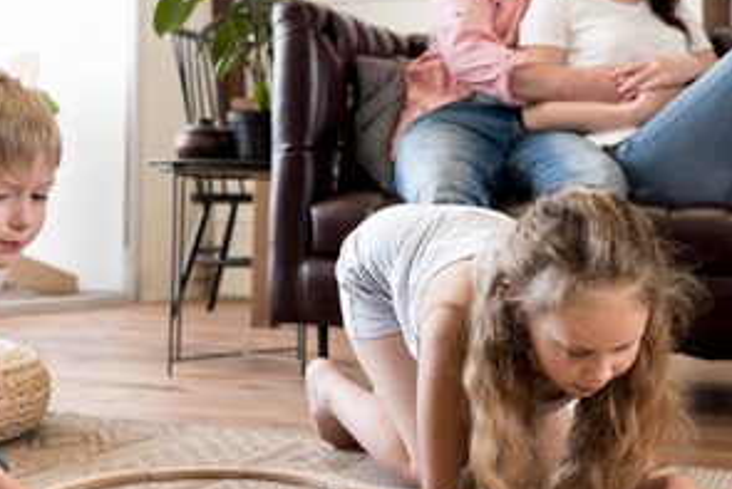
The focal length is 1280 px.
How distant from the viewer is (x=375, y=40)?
9.13 ft

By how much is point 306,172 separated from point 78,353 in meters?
0.93

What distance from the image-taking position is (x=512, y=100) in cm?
253

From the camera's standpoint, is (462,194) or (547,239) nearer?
(547,239)

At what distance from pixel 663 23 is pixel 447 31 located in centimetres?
45

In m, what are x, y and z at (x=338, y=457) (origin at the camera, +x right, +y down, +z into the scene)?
(-0.04, 0.31, 1.90)

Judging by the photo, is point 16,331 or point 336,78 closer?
point 336,78

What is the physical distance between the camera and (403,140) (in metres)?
2.50

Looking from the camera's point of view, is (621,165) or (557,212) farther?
(621,165)

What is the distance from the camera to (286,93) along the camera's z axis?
2594 millimetres

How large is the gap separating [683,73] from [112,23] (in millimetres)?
2721

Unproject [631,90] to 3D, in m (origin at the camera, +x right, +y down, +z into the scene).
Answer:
(0.52, -0.30, 2.49)

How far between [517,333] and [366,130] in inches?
56.4

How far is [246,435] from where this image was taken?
2022 mm

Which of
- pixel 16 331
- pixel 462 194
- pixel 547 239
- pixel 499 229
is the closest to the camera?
pixel 547 239

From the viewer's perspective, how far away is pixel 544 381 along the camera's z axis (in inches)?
49.3

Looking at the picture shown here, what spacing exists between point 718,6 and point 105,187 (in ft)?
7.43

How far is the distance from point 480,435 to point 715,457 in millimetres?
879

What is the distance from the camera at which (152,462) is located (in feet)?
5.97

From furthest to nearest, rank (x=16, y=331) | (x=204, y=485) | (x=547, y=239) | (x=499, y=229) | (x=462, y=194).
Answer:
(x=16, y=331) > (x=462, y=194) > (x=204, y=485) > (x=499, y=229) > (x=547, y=239)

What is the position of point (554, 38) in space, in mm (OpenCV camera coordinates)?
(378, -413, 2547)

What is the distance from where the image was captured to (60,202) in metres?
4.77

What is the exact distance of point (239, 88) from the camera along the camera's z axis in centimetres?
481
